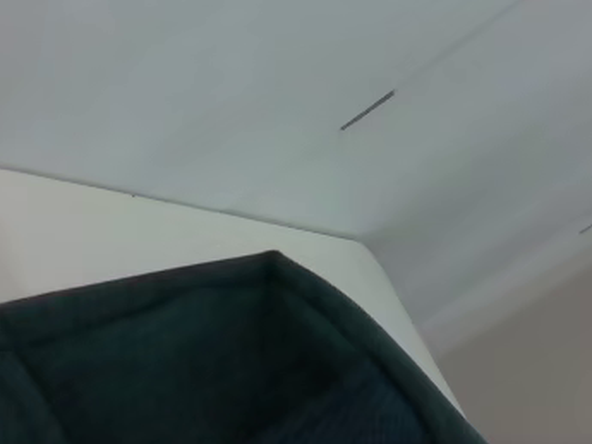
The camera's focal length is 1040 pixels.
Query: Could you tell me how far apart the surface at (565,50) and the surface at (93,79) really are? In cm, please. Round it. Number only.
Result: 36
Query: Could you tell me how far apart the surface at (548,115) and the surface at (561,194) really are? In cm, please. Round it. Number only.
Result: 25
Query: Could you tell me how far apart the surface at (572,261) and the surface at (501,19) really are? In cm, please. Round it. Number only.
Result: 79
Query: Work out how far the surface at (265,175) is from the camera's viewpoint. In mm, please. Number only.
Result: 681
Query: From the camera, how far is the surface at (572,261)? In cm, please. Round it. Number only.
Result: 136
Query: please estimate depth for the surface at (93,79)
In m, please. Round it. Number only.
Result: 0.48
